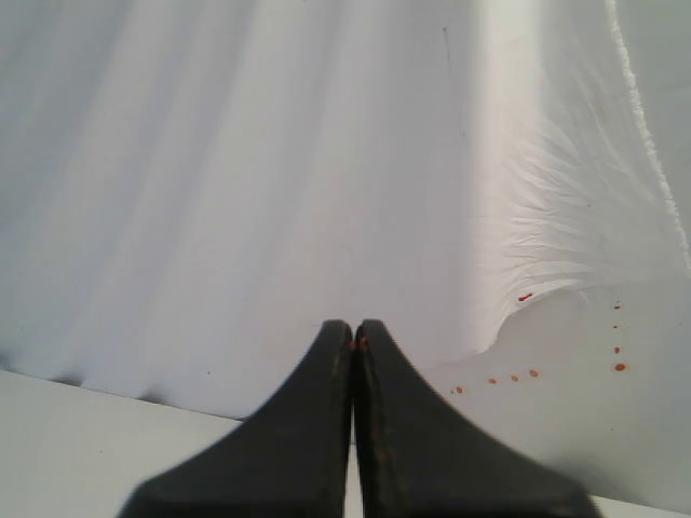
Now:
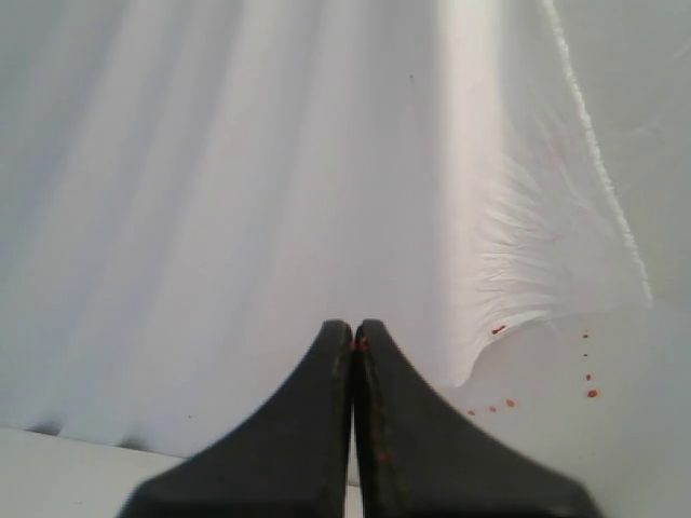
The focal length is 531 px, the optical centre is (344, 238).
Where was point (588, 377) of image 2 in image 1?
[617, 349]
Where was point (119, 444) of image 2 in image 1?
[139, 397]
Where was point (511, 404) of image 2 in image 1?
[534, 374]
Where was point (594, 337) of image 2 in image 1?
[626, 308]
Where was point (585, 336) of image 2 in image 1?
[617, 307]
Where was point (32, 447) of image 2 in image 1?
[55, 398]
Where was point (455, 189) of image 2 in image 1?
[486, 149]
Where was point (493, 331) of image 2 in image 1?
[520, 299]
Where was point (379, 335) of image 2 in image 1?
on the gripper
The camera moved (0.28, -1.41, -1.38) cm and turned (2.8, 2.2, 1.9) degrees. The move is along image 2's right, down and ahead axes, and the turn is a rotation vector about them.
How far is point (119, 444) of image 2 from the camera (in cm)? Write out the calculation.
In image 1: (139, 397)
Lens distortion: small
With the camera's turn undone = (139, 397) rotated by (-2.8, -2.2, -1.9) degrees = (118, 436)
Parallax in y = 436 - 444 = -8 px, too small to triangulate
Depth ~ 84.5 cm
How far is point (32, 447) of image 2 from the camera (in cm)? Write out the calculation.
In image 1: (55, 398)
Lens distortion: small
With the camera's turn undone = (55, 398) rotated by (-2.8, -2.2, -1.9) degrees = (29, 441)
Parallax in y = 441 - 447 = -6 px, too small to triangulate
Depth ~ 87.0 cm
